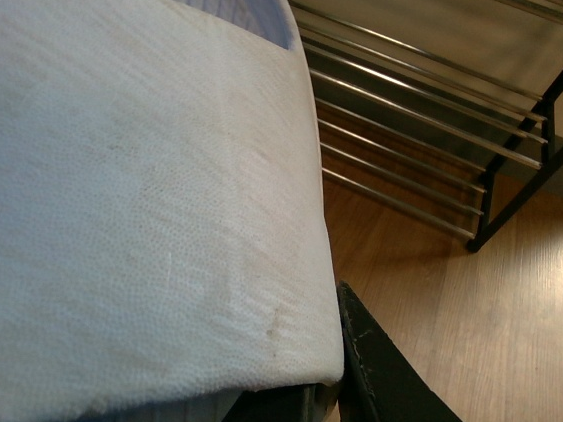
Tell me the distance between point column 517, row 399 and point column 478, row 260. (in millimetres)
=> 208
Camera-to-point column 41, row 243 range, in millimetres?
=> 58
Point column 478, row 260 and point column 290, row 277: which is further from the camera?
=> point column 478, row 260
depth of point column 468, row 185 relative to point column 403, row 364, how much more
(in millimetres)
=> 625
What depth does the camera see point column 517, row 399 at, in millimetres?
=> 506
